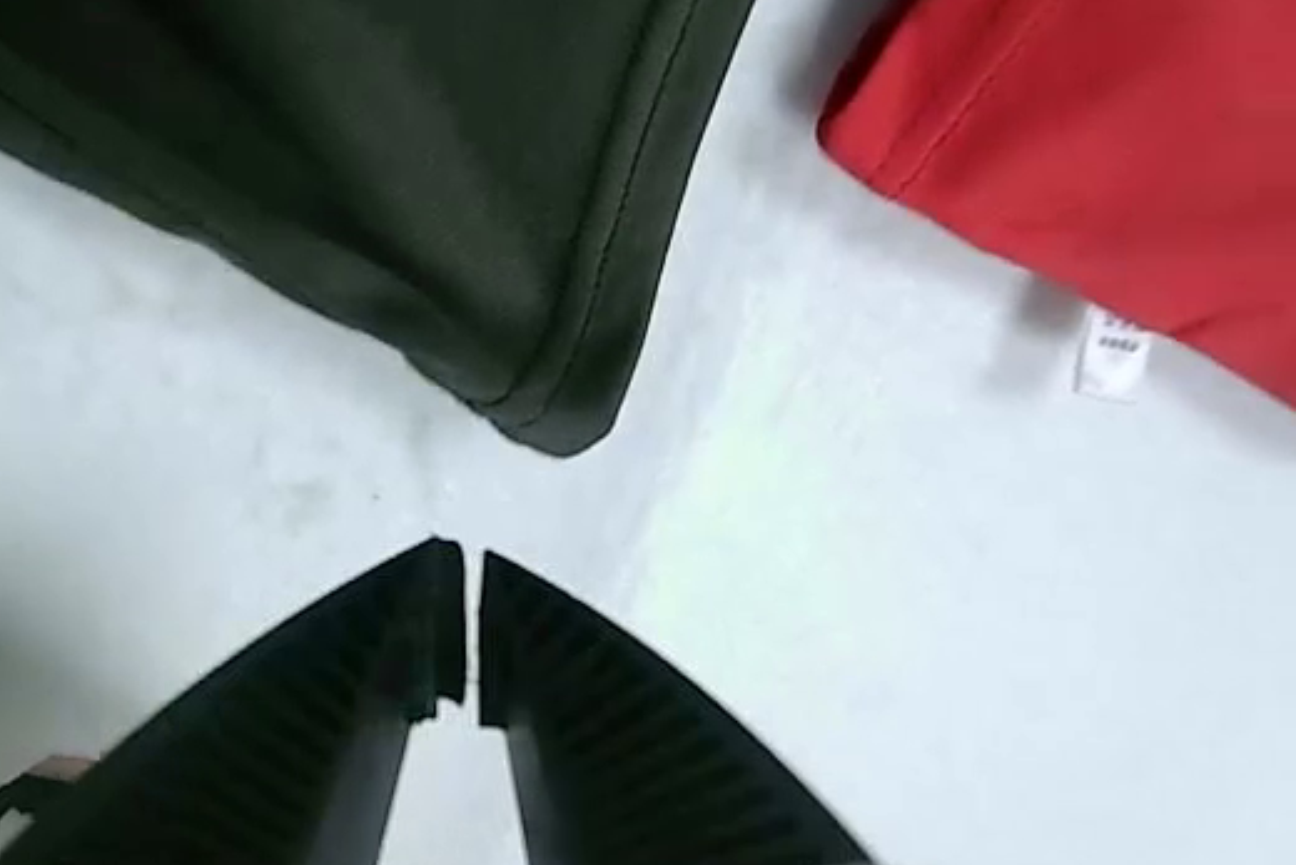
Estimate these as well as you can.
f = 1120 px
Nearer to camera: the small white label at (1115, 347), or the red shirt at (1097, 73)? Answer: The red shirt.
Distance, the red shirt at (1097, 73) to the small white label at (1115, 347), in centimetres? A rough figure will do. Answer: 6 centimetres.
